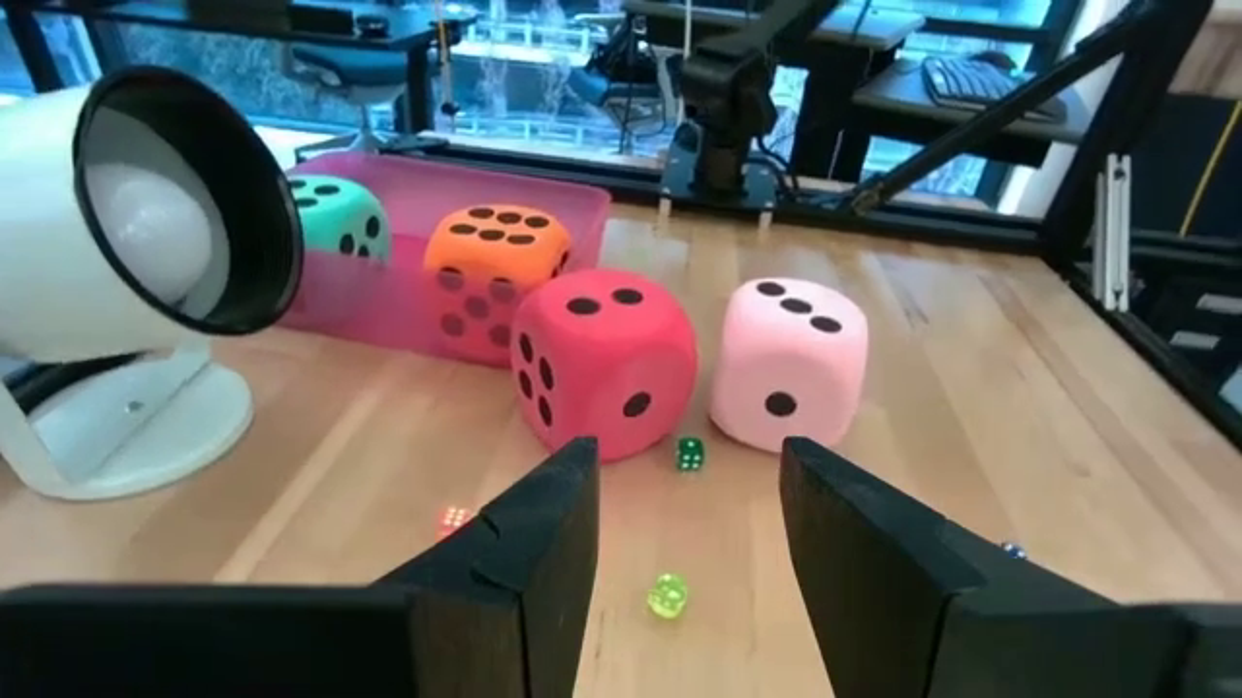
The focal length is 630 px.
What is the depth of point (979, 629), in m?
0.06
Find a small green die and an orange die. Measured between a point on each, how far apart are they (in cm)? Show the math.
Small green die: pixel (670, 592), depth ~ 28.3 cm
Orange die: pixel (501, 241), depth ~ 39.8 cm
Difference across the image ~ 20.5 cm
Depth difference = 39.8 - 28.3 = 11.5 cm
Straight-line distance = sqrt(difference across the image**2 + depth difference**2) = sqrt(20.5**2 + 11.5**2) = 23.5 cm
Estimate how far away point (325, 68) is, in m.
2.62
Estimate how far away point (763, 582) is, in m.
0.30
